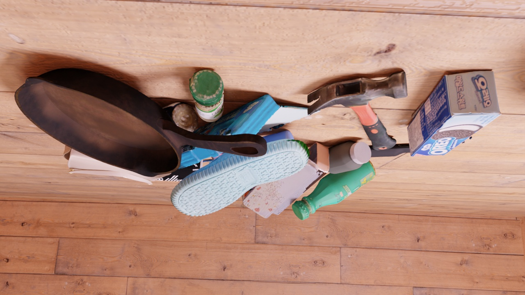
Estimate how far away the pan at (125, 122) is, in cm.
50.8
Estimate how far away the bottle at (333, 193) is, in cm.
86.5
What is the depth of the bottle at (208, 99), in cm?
50.3
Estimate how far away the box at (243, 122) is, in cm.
63.1
